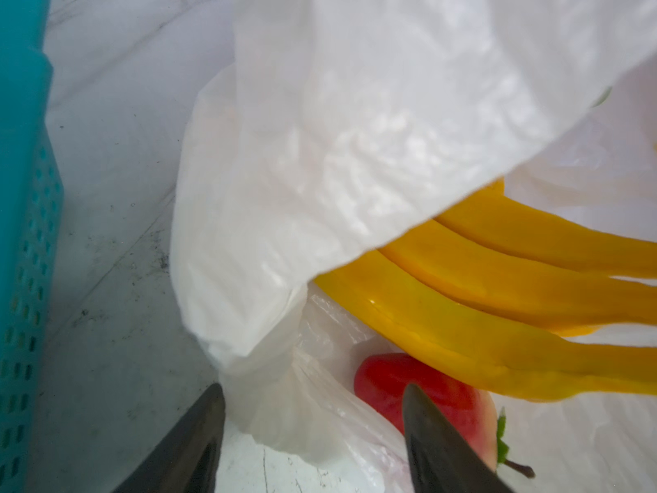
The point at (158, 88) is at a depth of 20 cm.
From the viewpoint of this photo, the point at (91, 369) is 13 cm away.
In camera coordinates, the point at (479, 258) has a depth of 15 cm.
